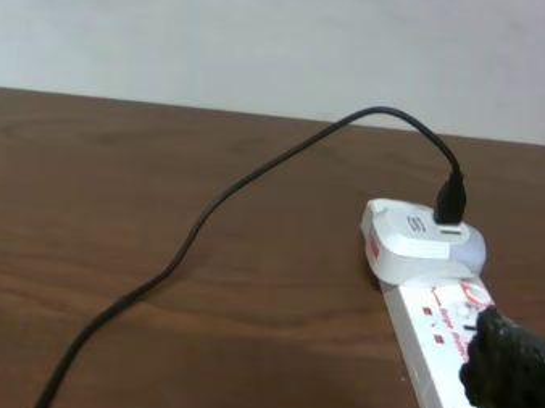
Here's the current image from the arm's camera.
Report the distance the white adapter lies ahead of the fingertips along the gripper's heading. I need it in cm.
20.5
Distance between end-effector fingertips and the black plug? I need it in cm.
29.1
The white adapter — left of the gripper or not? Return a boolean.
False
